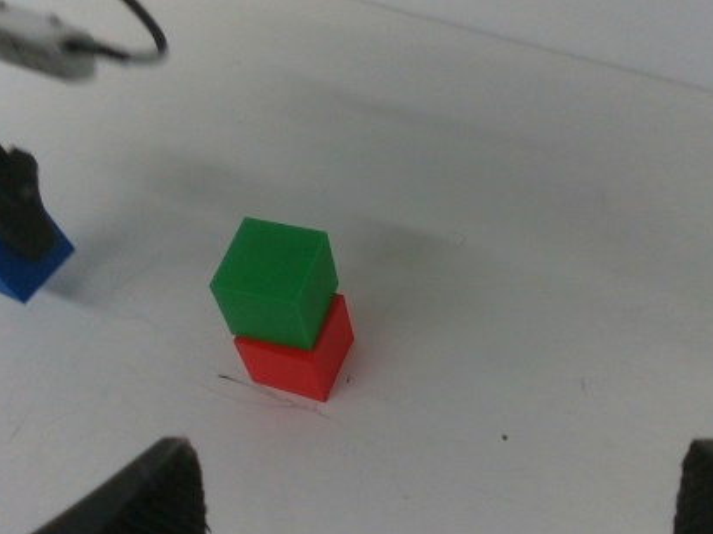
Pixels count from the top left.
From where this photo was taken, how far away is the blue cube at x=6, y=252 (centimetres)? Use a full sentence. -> The range from the camera to the blue cube at x=6, y=252 is 49.0 cm.
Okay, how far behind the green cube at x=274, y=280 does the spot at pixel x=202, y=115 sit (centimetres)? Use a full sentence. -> Relative to the green cube at x=274, y=280, the spot at pixel x=202, y=115 is further back by 24.4 cm.
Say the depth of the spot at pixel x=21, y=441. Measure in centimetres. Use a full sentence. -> By my estimate, the spot at pixel x=21, y=441 is 48.7 cm from the camera.
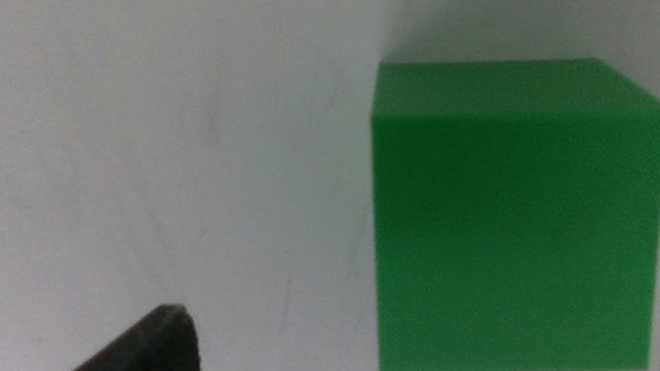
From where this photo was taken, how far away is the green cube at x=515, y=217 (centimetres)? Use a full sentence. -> The range from the camera to the green cube at x=515, y=217 is 12.9 cm.
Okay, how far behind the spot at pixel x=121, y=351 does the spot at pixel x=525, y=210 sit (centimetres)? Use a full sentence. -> Relative to the spot at pixel x=121, y=351, the spot at pixel x=525, y=210 is further back by 2.7 cm.
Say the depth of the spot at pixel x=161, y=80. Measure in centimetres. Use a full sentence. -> By my estimate, the spot at pixel x=161, y=80 is 17.1 cm from the camera.
